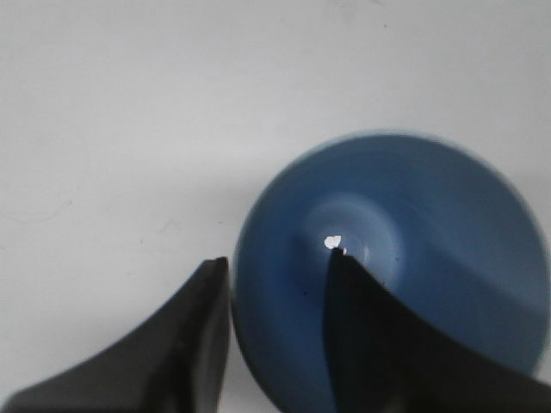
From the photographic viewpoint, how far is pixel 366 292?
10.1 cm

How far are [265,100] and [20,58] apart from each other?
4.20 inches

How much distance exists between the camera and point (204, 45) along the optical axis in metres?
0.184

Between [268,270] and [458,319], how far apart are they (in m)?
0.072

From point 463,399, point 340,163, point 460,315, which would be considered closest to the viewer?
point 463,399

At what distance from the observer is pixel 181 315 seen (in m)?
0.086

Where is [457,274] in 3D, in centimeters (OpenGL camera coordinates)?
(6.4, -3.1, -15.1)

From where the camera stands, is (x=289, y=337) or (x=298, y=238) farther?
(x=298, y=238)

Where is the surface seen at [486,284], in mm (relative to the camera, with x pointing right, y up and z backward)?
(71, -33, -143)

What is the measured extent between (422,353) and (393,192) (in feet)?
0.324

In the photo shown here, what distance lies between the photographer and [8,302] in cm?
17.7

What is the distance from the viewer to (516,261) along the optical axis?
5.57 inches

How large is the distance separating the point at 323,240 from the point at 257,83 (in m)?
0.073

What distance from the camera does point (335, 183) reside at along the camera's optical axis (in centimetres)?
17.6

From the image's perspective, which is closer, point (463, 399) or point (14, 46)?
point (463, 399)

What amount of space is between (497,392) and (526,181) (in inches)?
5.79

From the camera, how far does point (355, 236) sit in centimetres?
17.8

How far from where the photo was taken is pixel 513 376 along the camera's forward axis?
0.065m

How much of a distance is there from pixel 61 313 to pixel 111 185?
0.186 feet

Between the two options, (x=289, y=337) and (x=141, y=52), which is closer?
(x=289, y=337)

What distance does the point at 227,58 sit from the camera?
0.184 metres

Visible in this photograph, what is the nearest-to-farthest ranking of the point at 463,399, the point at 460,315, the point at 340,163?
1. the point at 463,399
2. the point at 460,315
3. the point at 340,163

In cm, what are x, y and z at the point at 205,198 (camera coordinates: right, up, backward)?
(-3.0, -0.5, -18.0)
